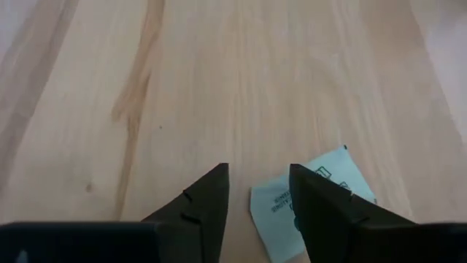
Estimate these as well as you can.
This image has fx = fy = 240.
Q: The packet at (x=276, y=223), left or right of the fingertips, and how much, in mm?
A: Right by 8 mm
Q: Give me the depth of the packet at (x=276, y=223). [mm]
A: Around 102 mm
